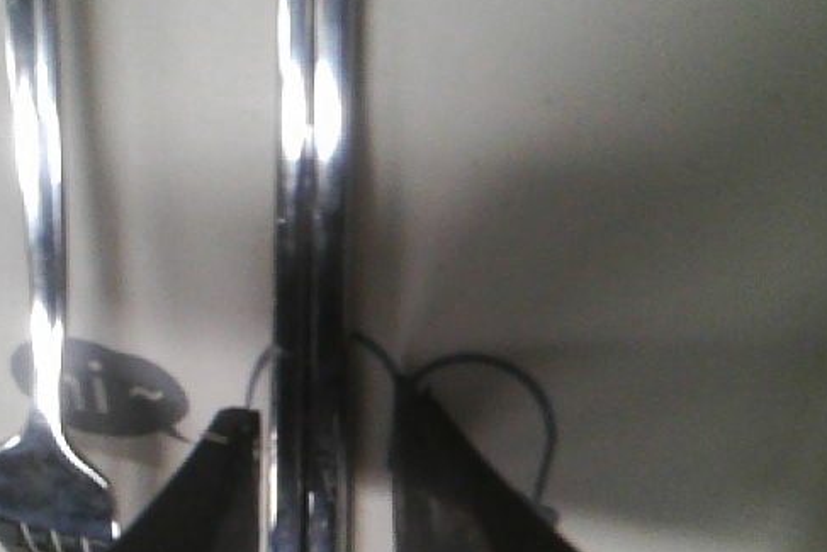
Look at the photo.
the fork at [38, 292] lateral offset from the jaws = Left: 5cm.
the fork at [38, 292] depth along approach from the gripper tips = 2cm.
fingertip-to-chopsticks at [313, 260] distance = 3cm.
